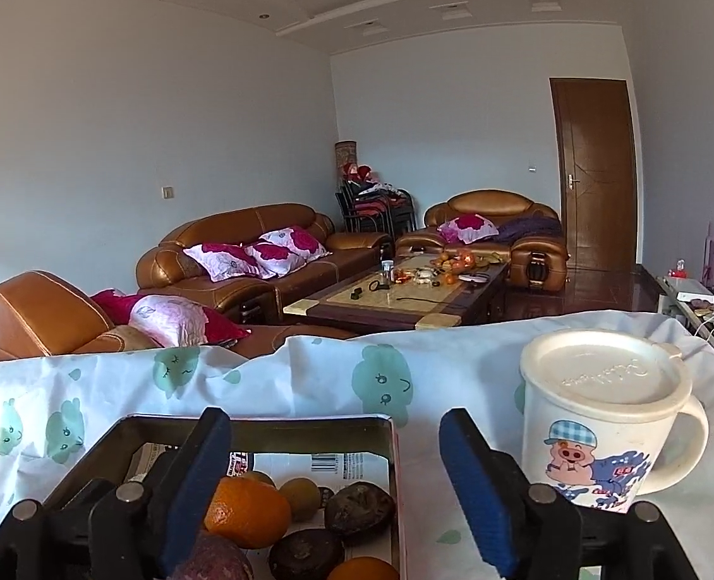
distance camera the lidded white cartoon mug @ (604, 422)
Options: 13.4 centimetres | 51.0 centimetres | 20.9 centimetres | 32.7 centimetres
13.4 centimetres
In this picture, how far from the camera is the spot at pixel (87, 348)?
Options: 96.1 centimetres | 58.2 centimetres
96.1 centimetres
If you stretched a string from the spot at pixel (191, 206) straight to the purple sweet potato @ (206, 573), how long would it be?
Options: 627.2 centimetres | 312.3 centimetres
312.3 centimetres
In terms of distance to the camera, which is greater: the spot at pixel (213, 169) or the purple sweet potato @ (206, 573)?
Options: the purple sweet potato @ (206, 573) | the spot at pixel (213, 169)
the spot at pixel (213, 169)
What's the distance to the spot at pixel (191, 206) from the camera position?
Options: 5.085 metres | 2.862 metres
2.862 metres
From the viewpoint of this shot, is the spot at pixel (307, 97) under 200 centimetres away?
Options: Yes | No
No
